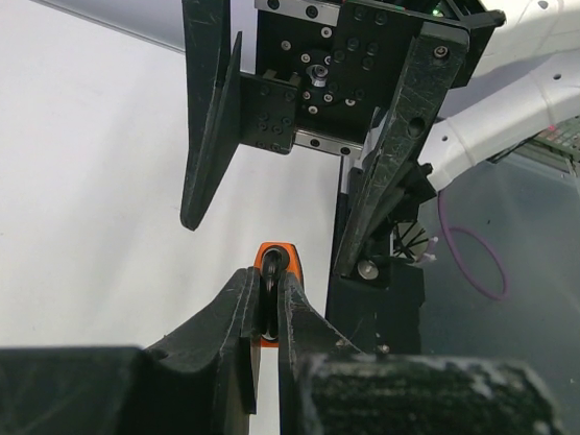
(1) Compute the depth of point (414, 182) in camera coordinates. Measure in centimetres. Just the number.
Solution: 46.8
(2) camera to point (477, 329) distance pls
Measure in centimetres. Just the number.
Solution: 56.6
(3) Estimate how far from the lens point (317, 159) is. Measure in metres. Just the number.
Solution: 0.651
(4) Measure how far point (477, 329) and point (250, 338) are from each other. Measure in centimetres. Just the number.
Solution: 56.6
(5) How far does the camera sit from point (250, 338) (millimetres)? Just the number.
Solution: 87
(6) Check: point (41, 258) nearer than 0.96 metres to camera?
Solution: Yes.
